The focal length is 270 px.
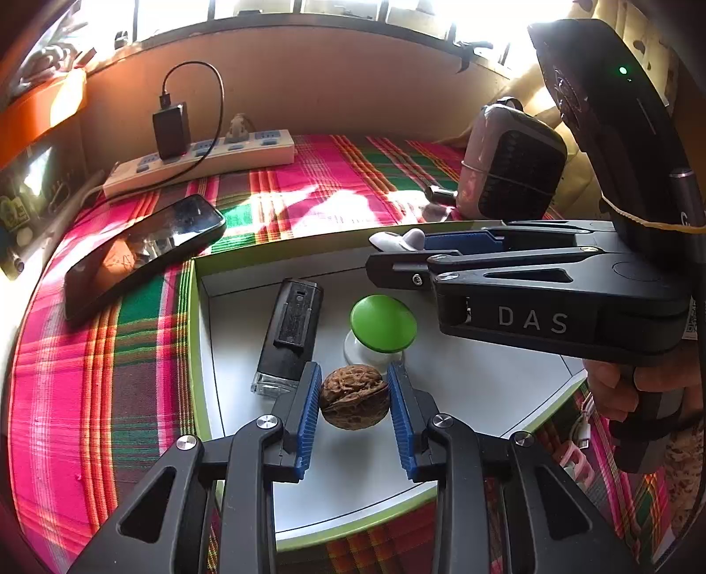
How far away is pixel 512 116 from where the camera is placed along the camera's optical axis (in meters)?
0.172

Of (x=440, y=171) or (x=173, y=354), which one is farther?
(x=440, y=171)

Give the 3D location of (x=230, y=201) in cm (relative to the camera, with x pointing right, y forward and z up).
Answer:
(-11.9, 23.2, 9.6)

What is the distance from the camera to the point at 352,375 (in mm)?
107

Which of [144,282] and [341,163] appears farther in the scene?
[341,163]

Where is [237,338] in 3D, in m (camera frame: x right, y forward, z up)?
(-0.066, 0.145, -0.022)

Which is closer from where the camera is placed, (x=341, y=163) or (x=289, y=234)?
(x=289, y=234)

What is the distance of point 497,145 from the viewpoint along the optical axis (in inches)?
7.49

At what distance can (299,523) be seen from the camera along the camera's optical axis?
0.091 m

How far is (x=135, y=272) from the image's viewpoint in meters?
0.153

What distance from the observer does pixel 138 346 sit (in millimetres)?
130

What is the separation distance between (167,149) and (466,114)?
0.523 meters

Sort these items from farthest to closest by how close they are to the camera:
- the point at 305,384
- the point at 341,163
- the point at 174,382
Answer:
the point at 341,163 → the point at 174,382 → the point at 305,384

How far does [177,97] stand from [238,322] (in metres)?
0.417

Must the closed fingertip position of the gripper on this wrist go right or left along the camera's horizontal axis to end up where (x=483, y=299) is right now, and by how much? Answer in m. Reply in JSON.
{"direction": "right", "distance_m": 0.037}

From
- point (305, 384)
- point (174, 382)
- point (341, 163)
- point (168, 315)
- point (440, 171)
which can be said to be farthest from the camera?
point (440, 171)

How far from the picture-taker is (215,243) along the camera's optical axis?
0.192 meters

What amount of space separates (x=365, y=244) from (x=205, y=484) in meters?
0.157

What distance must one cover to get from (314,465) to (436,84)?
1.850 ft

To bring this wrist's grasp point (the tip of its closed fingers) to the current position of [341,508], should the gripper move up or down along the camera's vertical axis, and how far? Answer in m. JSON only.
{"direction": "down", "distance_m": 0.061}

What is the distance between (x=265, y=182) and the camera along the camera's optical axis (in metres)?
0.258

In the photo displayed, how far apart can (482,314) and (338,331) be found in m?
0.099

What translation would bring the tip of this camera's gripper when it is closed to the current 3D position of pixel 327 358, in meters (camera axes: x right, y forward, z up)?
(-0.014, 0.016, 0.003)

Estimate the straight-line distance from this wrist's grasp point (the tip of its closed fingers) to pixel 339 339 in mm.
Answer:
29

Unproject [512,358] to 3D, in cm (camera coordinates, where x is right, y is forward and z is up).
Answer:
(11.1, 16.3, -4.0)

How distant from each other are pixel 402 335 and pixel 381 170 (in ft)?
0.860

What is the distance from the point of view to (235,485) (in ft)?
0.158
